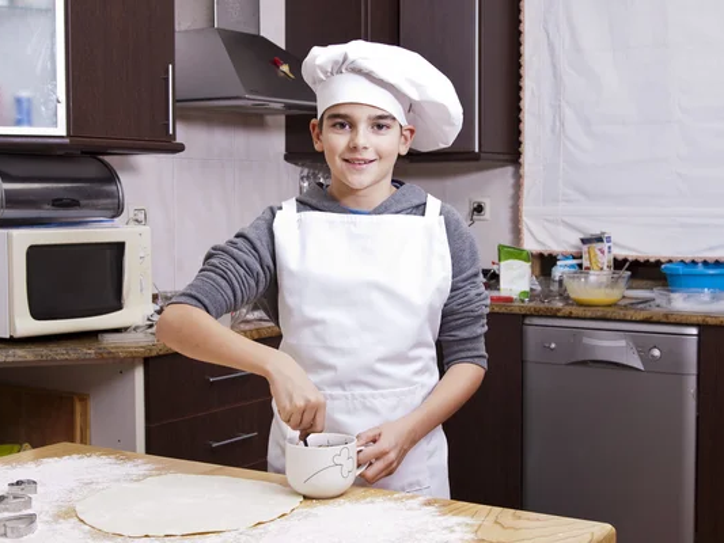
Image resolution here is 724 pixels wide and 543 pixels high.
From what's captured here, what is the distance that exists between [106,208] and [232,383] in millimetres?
602

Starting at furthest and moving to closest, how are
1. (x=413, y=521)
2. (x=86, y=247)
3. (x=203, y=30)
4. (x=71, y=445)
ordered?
(x=203, y=30)
(x=86, y=247)
(x=71, y=445)
(x=413, y=521)

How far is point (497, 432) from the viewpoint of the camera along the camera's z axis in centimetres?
348

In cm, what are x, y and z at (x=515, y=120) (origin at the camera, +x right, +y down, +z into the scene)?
(56, -56, 392)

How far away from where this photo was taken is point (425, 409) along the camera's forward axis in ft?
5.68

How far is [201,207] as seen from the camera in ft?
12.0

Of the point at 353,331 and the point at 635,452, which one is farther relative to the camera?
the point at 635,452

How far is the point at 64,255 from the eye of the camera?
2.78 metres

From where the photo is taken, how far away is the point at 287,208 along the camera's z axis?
1.84m

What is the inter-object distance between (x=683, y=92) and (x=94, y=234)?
197cm

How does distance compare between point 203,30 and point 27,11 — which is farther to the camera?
point 203,30

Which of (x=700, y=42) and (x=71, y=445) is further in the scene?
(x=700, y=42)

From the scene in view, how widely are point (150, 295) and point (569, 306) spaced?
4.27 feet

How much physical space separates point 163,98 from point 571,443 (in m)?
1.63

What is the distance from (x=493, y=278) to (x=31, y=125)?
1.78 meters

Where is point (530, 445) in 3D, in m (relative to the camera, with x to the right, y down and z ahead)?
(0.54, 0.56, 3.43)

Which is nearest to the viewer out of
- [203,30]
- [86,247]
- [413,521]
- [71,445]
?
[413,521]

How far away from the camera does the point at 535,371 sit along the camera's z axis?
133 inches

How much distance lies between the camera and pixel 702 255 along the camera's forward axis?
3524 millimetres

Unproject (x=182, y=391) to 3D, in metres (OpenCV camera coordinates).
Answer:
(-0.47, 0.31, 2.79)

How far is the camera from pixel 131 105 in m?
3.04

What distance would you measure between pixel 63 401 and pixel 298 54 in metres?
1.75

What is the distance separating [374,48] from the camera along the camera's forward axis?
5.83 feet
